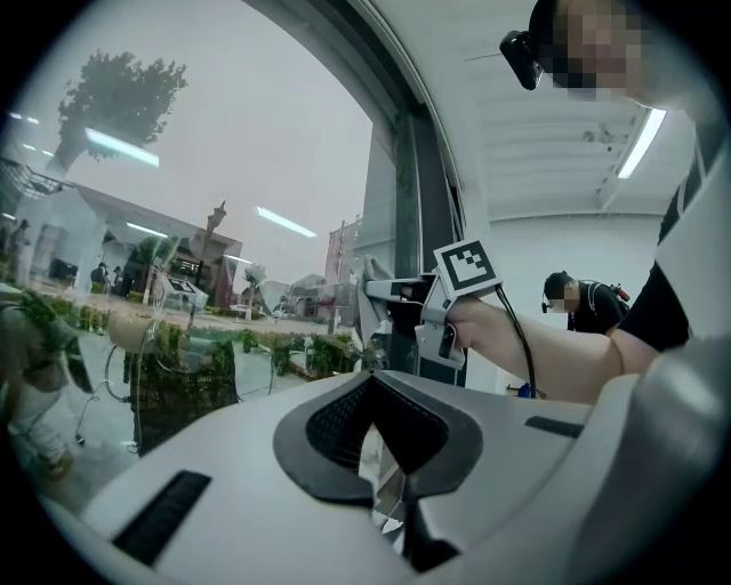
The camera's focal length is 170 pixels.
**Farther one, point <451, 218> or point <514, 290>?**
Of point <451, 218> and point <514, 290>, the more remote from the camera is point <514, 290>.

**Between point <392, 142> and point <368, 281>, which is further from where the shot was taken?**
Between point <368, 281> and point <392, 142>, the object deeper in the scene is point <392, 142>.

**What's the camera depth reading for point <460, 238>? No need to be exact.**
The distance between the lens and point <460, 238> is 1149mm.

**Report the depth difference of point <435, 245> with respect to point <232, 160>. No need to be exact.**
Behind point <232, 160>, at a greater camera distance, sits point <435, 245>, by 318mm.

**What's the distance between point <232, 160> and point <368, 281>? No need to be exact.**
Taking depth into account, point <232, 160> and point <368, 281> are 427mm apart.

